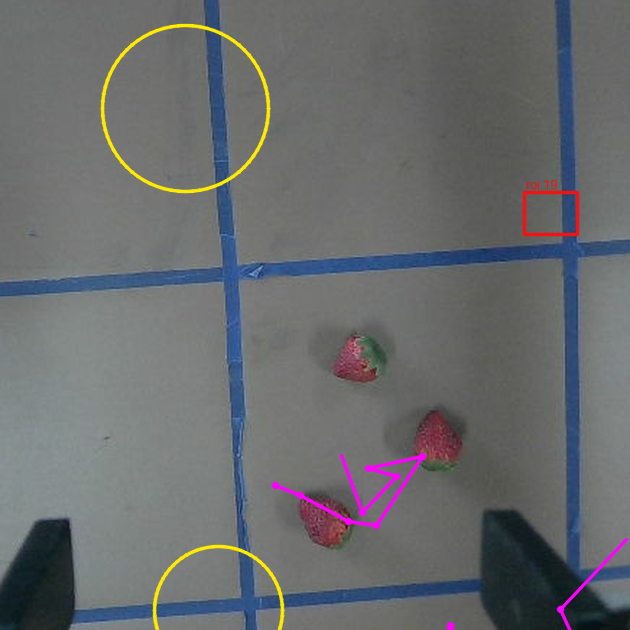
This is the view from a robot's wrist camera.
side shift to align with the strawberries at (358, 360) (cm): 7.5 to the right
